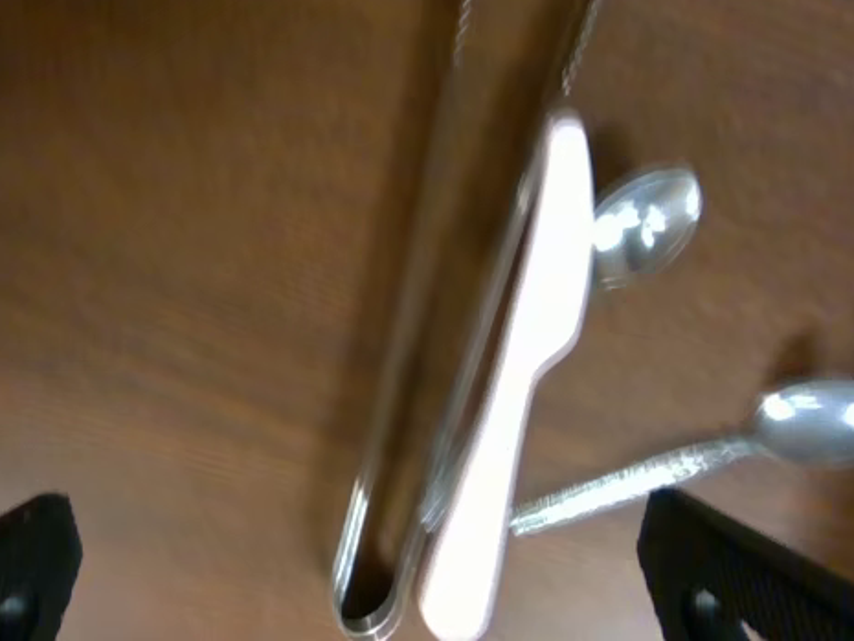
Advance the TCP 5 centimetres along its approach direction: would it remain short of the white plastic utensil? Yes.
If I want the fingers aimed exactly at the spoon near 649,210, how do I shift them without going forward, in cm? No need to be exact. Right by 9 centimetres, up by 2 centimetres.
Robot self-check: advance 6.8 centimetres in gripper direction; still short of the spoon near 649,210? Yes.
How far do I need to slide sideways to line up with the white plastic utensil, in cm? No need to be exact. Right by 6 centimetres.
